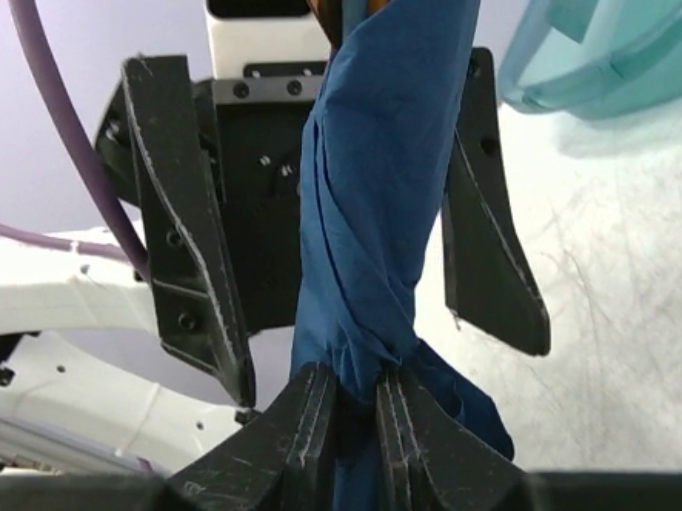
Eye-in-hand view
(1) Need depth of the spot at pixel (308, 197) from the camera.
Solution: ~12.7 centimetres
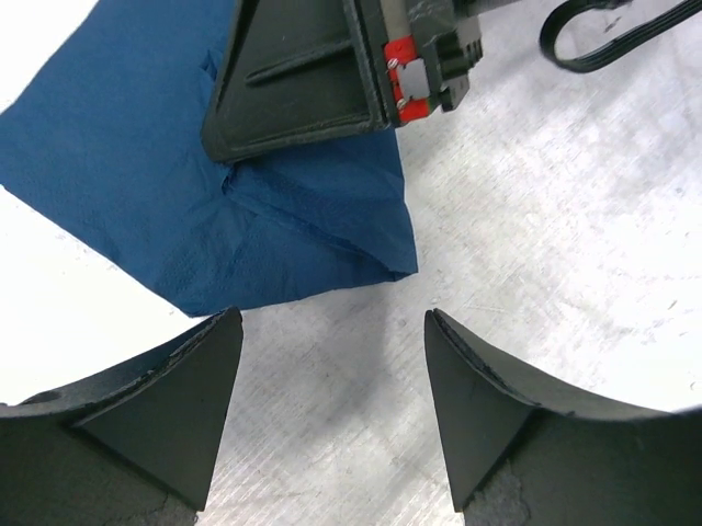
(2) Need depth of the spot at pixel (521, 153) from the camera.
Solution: ~20.3 centimetres
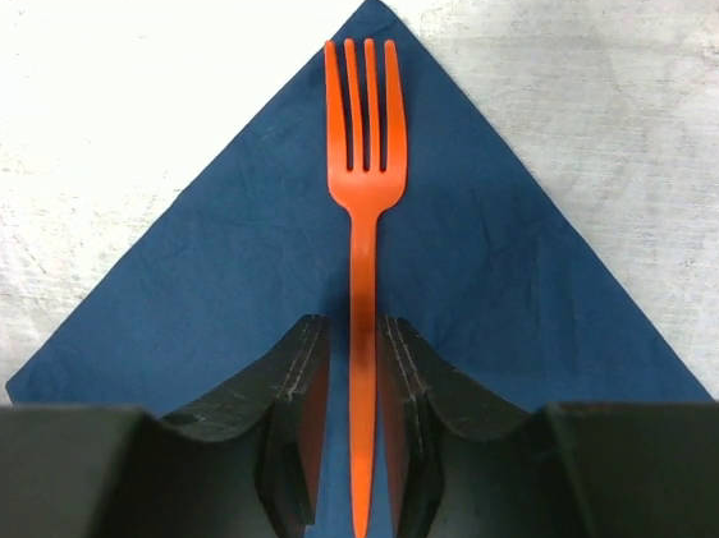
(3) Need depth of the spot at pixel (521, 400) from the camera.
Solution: ~16.6 centimetres
